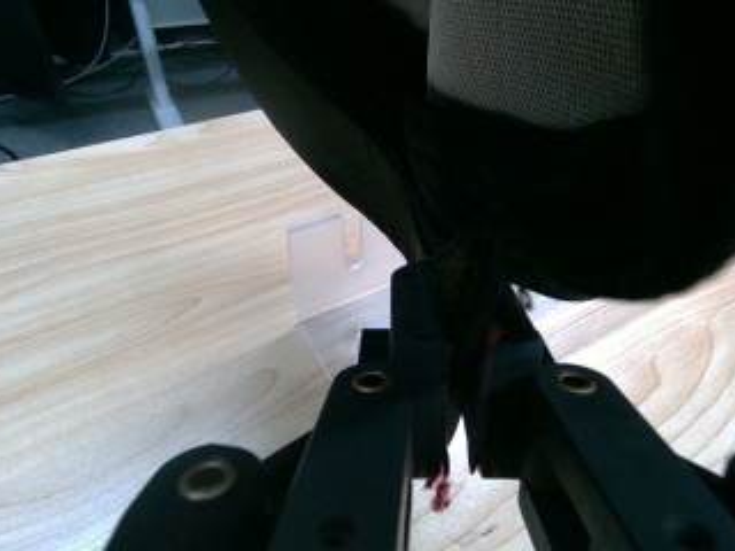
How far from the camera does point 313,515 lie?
0.052 m

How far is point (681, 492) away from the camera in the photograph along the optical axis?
0.052 meters

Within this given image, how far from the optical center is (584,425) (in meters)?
0.063

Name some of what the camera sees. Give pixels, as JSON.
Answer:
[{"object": "small clear plastic stand", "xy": [327, 269]}, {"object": "fabric", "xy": [550, 148]}]

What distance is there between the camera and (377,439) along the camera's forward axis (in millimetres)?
63

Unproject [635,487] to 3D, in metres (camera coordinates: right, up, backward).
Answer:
(0.030, -0.024, -0.053)

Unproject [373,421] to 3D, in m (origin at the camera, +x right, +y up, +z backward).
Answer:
(0.001, -0.019, -0.066)

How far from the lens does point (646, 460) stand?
57 millimetres

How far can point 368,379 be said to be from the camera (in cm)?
7.6

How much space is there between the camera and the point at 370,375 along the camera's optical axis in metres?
0.076

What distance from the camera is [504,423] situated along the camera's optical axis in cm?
8.0
